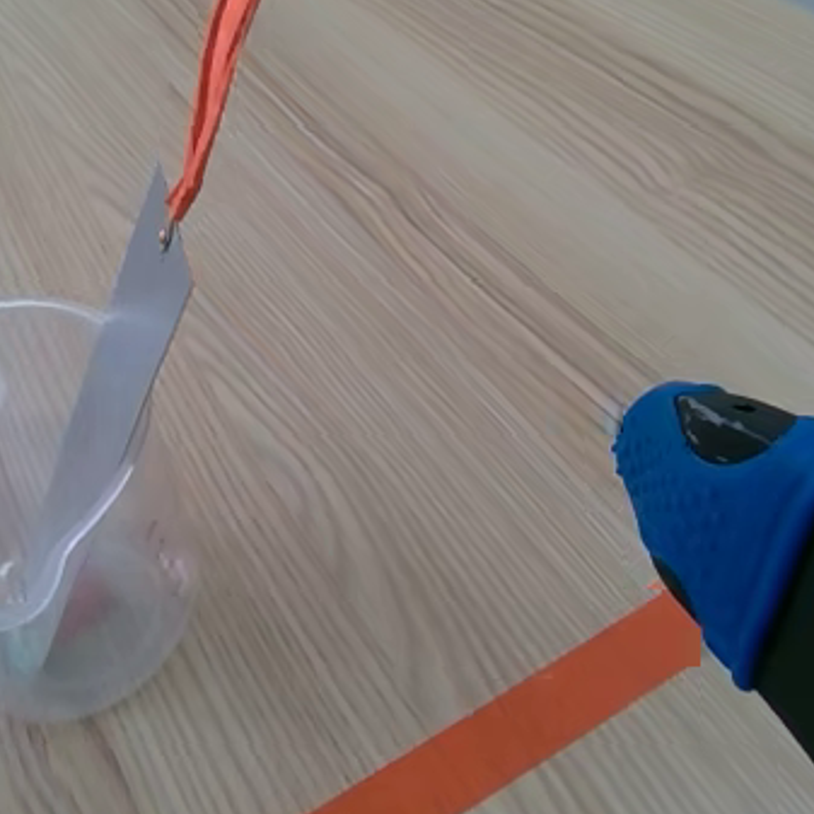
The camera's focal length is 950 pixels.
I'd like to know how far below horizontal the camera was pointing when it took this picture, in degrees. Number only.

50

